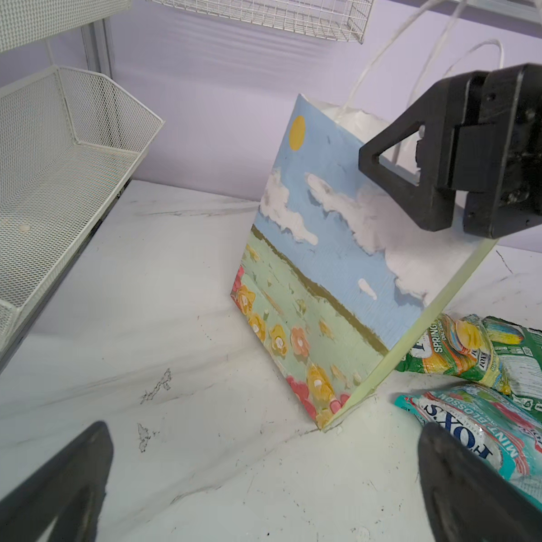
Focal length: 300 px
- Pushing a blind up over this picture from the bottom, which disappears first: the teal packet at (499, 432) or the green packet at (452, 347)?
= the teal packet
- In a list sorted by decreasing x-coordinate, would an object exactly at the image centre come after or before the green packet at (452, 347)?
= after
